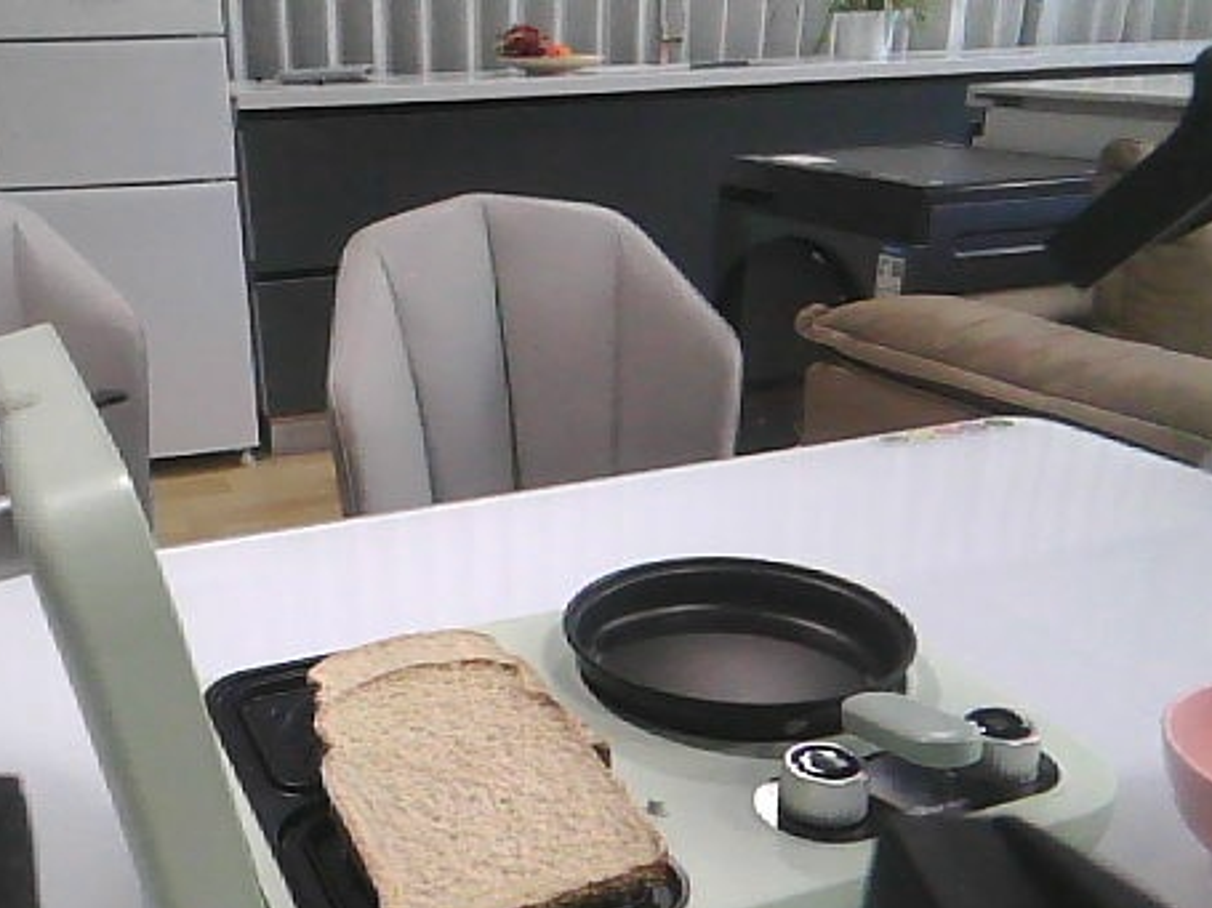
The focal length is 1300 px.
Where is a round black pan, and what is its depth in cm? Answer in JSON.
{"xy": [733, 651], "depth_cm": 65.2}
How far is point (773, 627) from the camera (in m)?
0.674
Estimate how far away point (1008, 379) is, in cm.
169.0
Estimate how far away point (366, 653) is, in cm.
59.9
